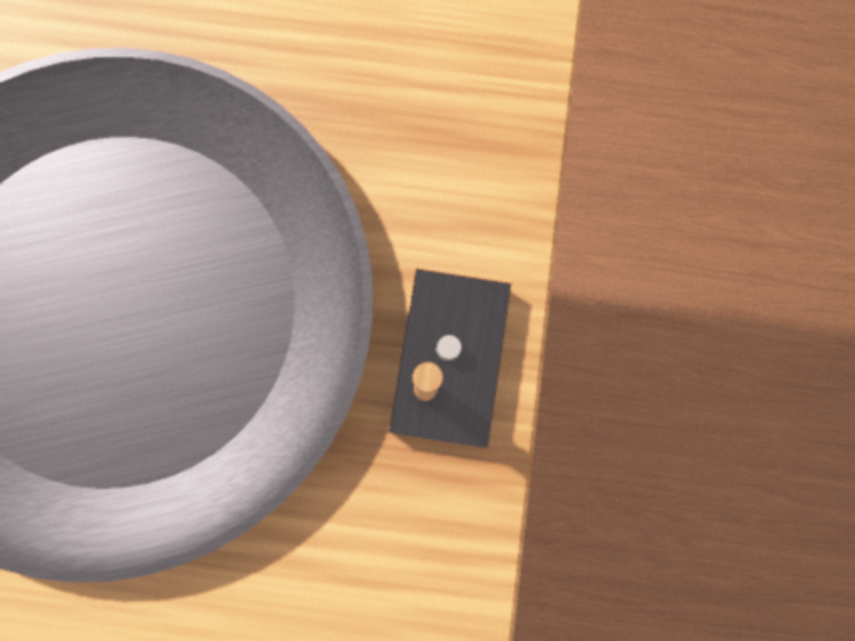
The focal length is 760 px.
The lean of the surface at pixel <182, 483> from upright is 68°.
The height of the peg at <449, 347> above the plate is 1 centimetre.
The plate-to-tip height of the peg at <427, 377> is 6 centimetres.
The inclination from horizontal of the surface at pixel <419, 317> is 0°.
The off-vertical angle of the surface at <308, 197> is 64°.
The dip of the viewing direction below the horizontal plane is 82°.
